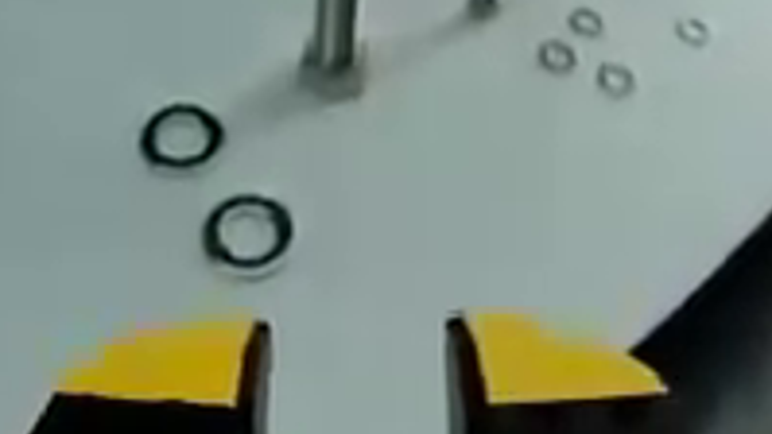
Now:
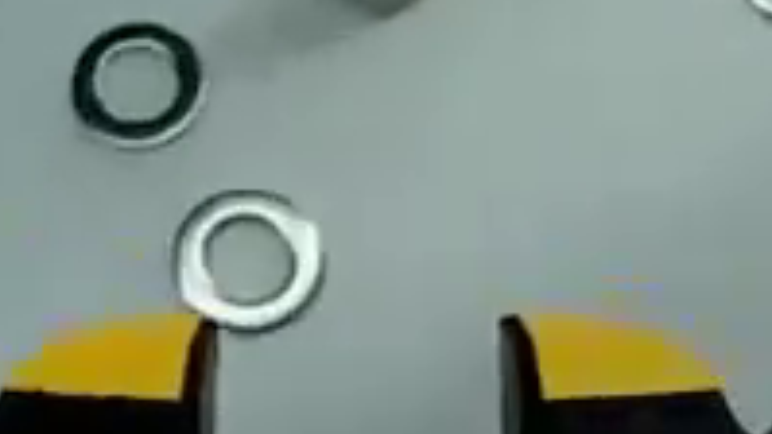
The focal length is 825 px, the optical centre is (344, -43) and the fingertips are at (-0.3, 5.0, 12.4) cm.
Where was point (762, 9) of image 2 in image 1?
[611, 90]
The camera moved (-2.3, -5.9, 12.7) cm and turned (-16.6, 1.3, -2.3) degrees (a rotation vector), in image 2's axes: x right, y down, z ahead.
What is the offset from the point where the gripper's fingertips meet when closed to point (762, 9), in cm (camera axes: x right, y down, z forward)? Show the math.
Match in image 1: (611, 90)
Lens distortion: too large to triangulate
Estimated depth ~ 25.0 cm
Right of the camera ~ 13.9 cm
Down from the camera ~ 1.7 cm
From the fingertips = (right, down, depth) - fingertips = (13.9, 1.7, 25.0) - (-0.3, 5.0, 12.4) = (14.2, -3.3, 12.6) cm
Between the fingers? no
